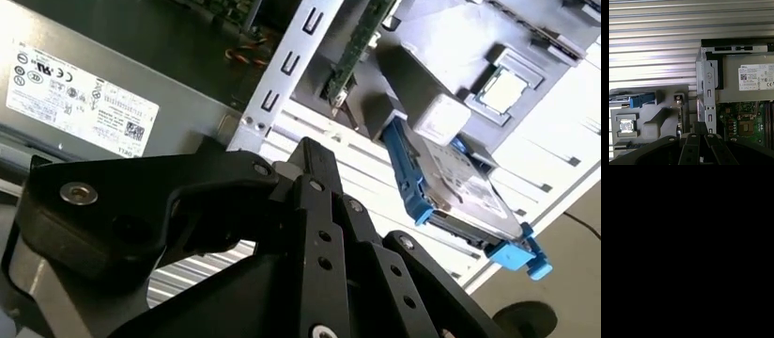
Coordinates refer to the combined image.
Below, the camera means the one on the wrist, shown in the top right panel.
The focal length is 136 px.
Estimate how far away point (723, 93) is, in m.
0.22
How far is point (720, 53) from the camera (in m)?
0.21
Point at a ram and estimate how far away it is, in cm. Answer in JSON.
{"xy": [680, 118], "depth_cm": 30.2}
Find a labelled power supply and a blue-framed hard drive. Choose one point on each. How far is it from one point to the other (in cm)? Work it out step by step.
Labelled power supply: pixel (730, 82), depth ≈ 22.3 cm
Blue-framed hard drive: pixel (612, 101), depth ≈ 22.6 cm
Difference across the image ≈ 20.0 cm
Depth difference = 22.6 - 22.3 = 0.3 cm
Distance = √(difference across the image² + depth difference²) = √(20.0² + 0.3²) = 20.0 cm
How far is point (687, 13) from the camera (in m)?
0.38
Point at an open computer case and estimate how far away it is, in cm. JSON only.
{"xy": [707, 86], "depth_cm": 20.8}
